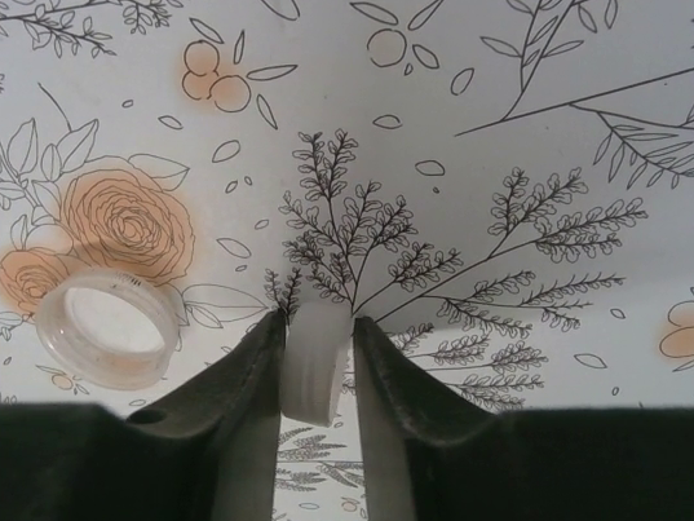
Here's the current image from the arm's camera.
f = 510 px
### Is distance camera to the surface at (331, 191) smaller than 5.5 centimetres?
no

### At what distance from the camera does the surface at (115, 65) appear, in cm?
11.5

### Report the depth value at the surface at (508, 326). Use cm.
14.5

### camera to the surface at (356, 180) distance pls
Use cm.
12.5

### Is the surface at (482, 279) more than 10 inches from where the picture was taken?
no

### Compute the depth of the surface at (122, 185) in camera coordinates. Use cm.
13.2

